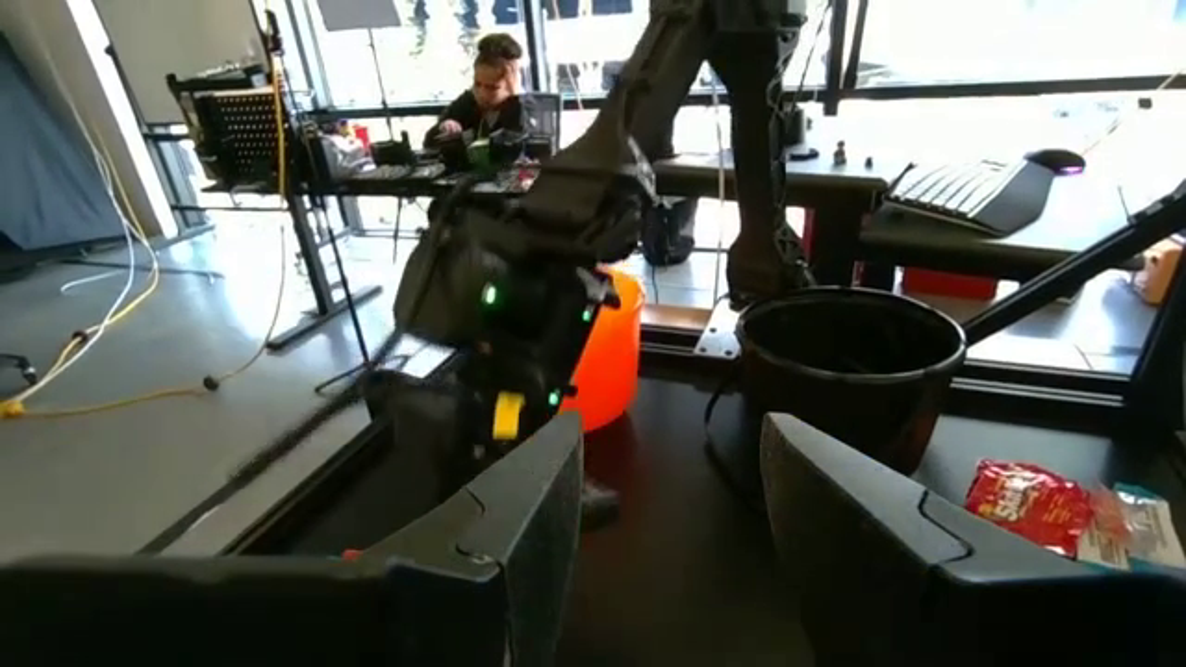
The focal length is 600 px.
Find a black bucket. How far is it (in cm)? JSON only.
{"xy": [849, 351], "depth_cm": 57.8}
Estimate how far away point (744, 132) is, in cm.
54.6
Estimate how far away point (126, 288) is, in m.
3.649
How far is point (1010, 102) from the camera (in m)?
2.718
